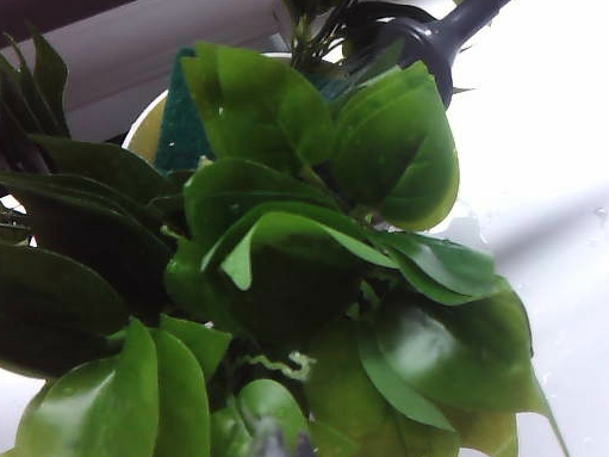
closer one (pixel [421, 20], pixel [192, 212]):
Pixel [192, 212]
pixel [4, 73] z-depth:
9.4 inches
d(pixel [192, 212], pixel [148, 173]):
1.9 inches
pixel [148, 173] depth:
7.6 inches
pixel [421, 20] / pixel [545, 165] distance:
8.3 inches
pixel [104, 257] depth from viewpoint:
7.3 inches
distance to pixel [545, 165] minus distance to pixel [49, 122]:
7.6 inches
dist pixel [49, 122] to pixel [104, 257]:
3.3 inches
